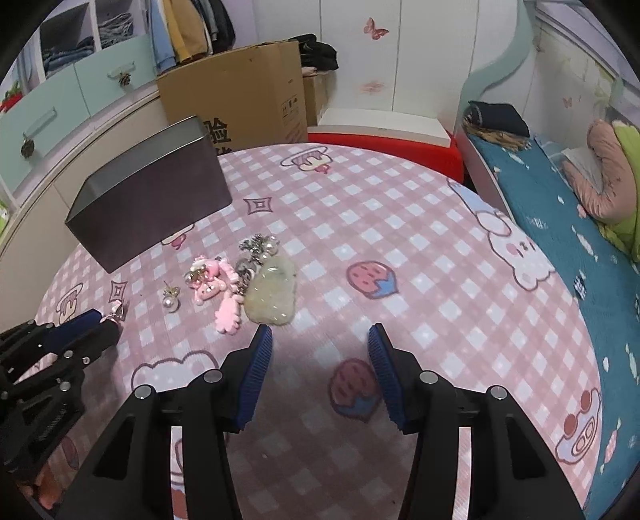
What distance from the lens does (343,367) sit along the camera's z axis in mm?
118

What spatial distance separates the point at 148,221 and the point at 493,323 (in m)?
0.26

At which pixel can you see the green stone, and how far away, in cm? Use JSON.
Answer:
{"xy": [272, 296], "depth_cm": 13.7}

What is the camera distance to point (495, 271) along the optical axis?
0.14 metres

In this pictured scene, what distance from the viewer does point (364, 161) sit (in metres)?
0.23

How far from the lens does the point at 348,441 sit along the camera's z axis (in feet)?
0.31

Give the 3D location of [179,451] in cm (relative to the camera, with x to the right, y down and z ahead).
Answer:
(-7.7, 9.9, 8.9)

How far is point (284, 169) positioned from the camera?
22.7cm

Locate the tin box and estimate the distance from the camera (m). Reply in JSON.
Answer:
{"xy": [148, 204], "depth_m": 0.154}

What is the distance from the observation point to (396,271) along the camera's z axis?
0.15 metres

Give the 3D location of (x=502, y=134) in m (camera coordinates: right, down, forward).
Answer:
(0.862, -0.636, 0.808)

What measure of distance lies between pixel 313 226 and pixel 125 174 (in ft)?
0.51

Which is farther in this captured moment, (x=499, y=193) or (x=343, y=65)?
(x=343, y=65)

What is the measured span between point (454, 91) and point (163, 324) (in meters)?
1.52

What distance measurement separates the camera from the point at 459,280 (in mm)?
143

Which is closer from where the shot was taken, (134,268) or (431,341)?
(431,341)

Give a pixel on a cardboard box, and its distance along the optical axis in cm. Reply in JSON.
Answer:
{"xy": [248, 96], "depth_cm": 58.6}

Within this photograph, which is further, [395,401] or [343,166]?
[343,166]

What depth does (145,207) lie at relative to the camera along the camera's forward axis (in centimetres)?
15.3

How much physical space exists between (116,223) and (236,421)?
18.0 centimetres
